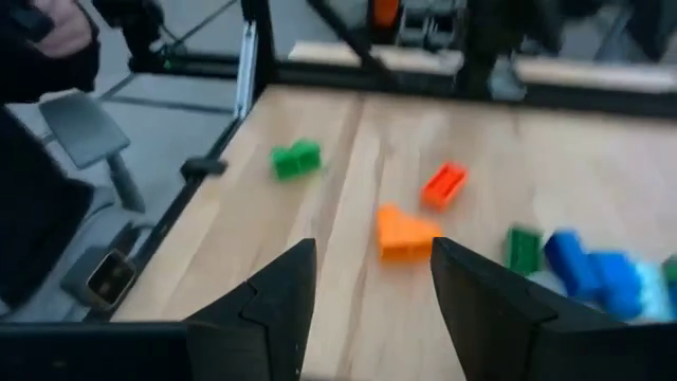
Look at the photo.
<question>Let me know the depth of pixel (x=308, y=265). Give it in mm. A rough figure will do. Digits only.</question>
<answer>86</answer>
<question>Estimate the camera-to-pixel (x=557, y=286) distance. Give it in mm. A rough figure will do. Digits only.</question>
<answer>320</answer>
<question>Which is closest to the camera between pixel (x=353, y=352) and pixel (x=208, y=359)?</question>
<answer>pixel (x=208, y=359)</answer>
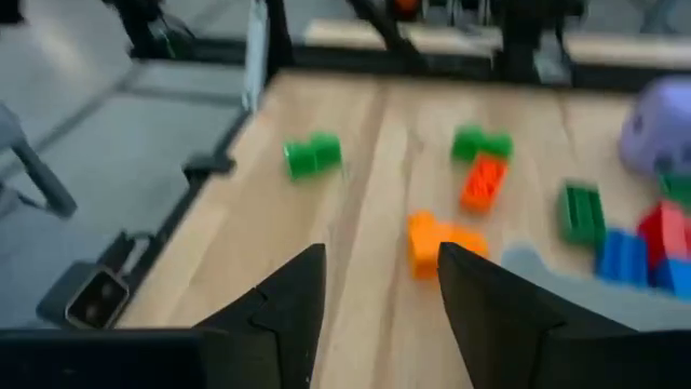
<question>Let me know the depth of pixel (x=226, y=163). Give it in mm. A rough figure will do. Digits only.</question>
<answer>416</answer>
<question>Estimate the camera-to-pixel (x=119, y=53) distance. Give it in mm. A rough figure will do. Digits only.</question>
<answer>2512</answer>
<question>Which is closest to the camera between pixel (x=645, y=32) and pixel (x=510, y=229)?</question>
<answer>pixel (x=510, y=229)</answer>
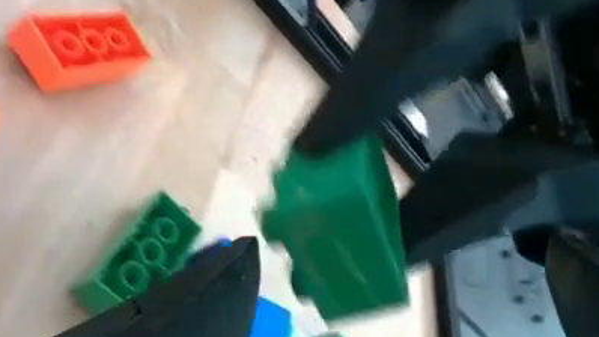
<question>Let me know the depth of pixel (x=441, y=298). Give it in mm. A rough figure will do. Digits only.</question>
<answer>519</answer>
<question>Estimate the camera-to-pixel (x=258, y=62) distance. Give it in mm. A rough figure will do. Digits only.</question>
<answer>439</answer>
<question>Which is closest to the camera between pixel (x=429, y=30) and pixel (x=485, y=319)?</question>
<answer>pixel (x=429, y=30)</answer>
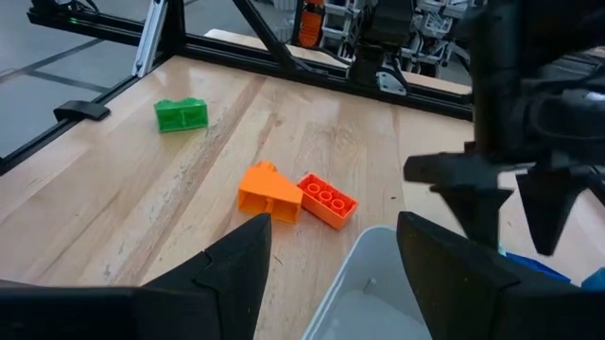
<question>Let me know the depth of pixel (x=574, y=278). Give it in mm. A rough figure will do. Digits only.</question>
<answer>325</answer>
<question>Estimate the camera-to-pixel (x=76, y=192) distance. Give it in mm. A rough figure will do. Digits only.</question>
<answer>302</answer>
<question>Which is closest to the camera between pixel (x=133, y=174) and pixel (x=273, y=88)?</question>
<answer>pixel (x=133, y=174)</answer>
